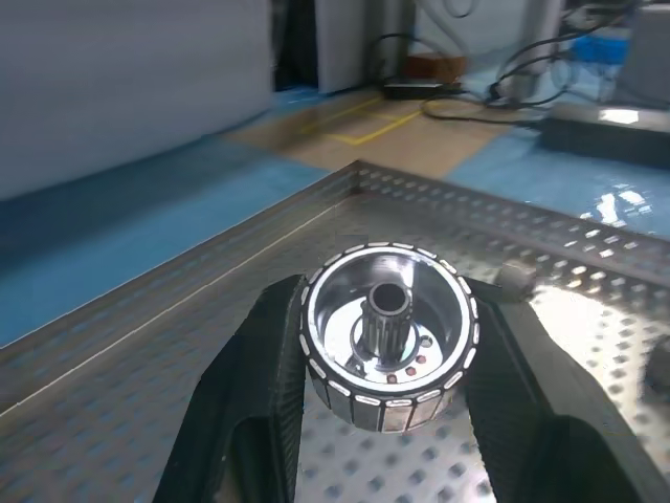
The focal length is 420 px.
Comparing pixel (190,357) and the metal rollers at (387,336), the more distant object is pixel (190,357).
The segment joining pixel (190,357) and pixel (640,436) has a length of 28.8 centimetres.
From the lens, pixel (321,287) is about 9.1 centimetres away.
